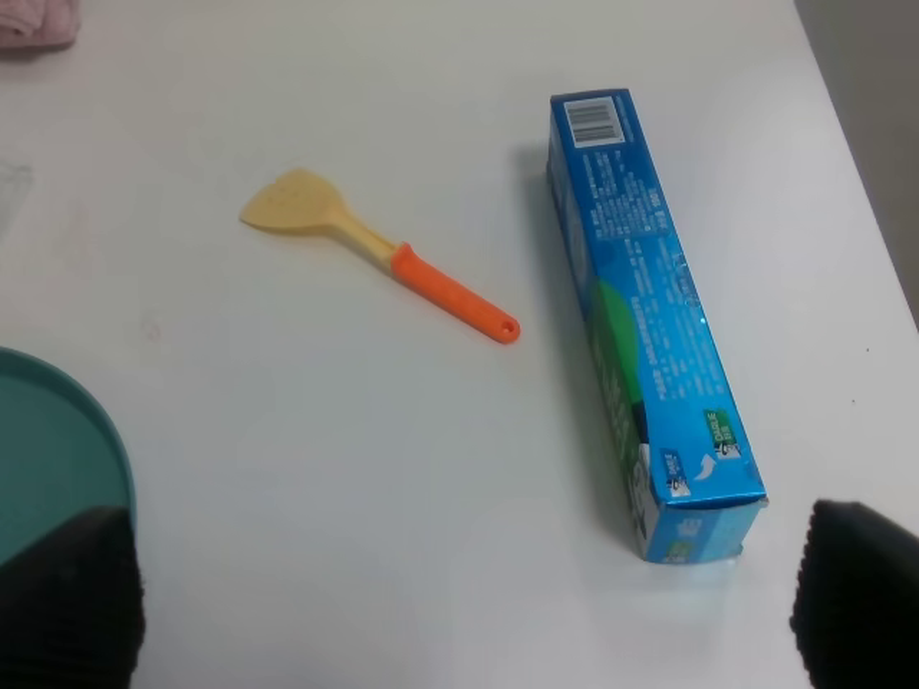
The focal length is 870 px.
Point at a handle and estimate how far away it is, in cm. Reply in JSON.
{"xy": [420, 276], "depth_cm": 45.1}
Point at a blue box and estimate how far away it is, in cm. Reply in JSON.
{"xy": [681, 448], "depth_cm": 34.3}
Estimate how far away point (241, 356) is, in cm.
43.8
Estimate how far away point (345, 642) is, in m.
0.358
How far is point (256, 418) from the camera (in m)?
0.417
